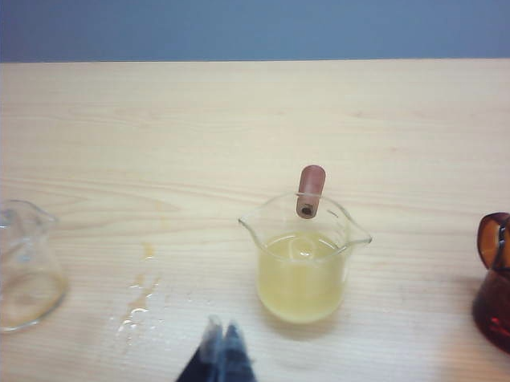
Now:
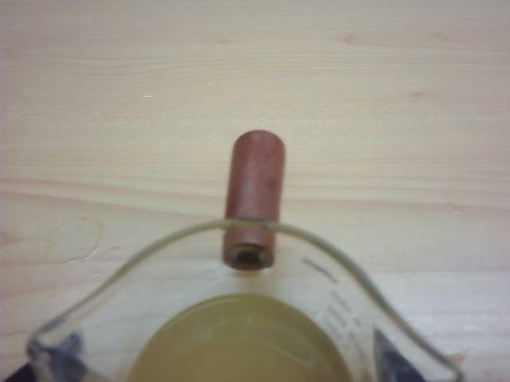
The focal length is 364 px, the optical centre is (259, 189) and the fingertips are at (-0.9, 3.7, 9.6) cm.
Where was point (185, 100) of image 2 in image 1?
[257, 147]
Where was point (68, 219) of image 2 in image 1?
[205, 202]
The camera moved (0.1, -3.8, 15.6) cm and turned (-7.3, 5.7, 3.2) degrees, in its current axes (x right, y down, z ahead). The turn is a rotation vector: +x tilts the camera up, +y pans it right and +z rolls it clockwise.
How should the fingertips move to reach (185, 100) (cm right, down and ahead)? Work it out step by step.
Same point in image 1: (257, 147)
Lens distortion: small
Corrected for the turn = (257, 147) rotated by (7.3, -5.7, -3.2) degrees = (216, 100)
Shift in x = 216 - 185 = 31 px
Pixels from centre = 216 - 259 = -43 px
Depth = (focal length · move right - pixels from centre · move ahead) / shift = (364 · 0.1 - (-43) · 15.6) / 31 = (36.4 - (-670.8)) / 31 = 707.2 / 31 = 22.8 cm
Right of the camera = (x - centre x) · depth / focal length = (185 - 259) · 22.8 / 364 = -4.6 cm
Down from the camera = (y - centre y) · depth / focal length = (100 - 189) · 22.8 / 364 = -5.6 cm
Offset = (right, down, depth) - fingertips = (-4.6, -5.6, 22.8) - (-0.9, 3.7, 9.6) = (-3.7, -9.3, 13.2) cm
Between the fingers? no
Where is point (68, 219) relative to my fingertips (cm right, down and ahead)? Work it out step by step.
Same point in image 1: (205, 202)
Lens distortion: small
Corrected for the turn = (205, 202) rotated by (7.3, -5.7, -3.2) degrees = (167, 159)
Shift in x = 167 - 68 = 99 px
Pixels from centre = 167 - 259 = -92 px
Depth = (focal length · move right - pixels from centre · move ahead) / shift = (364 · 0.1 - (-92) · 15.6) / 99 = (36.4 - (-1435.2)) / 99 = 1471.6 / 99 = 14.9 cm
Right of the camera = (x - centre x) · depth / focal length = (68 - 259) · 14.9 / 364 = -7.8 cm
Down from the camera = (y - centre y) · depth / focal length = (219 - 189) · 14.9 / 364 = 1.2 cm
Offset = (right, down, depth) - fingertips = (-7.8, 1.2, 14.9) - (-0.9, 3.7, 9.6) = (-6.9, -2.5, 5.3) cm
Between the fingers? no
